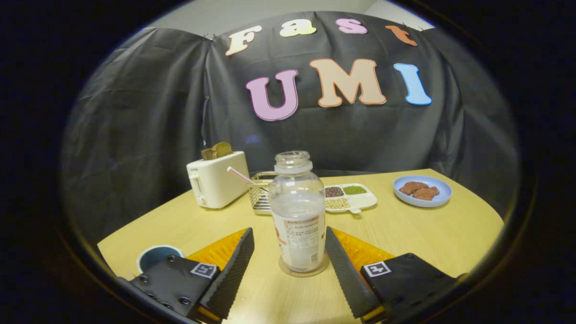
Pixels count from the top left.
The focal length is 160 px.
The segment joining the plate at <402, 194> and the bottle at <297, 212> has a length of 12.7 inches.
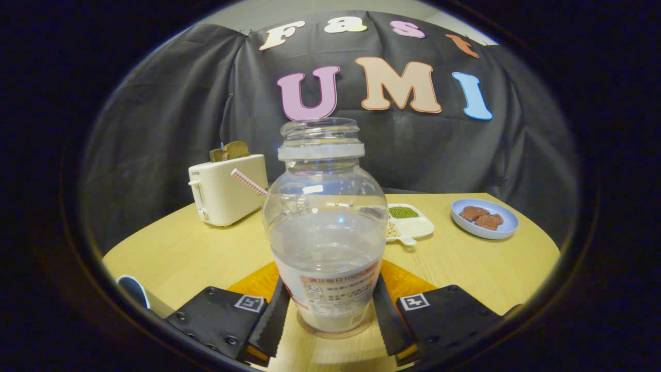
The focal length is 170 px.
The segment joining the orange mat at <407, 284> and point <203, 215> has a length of 16.1 inches.
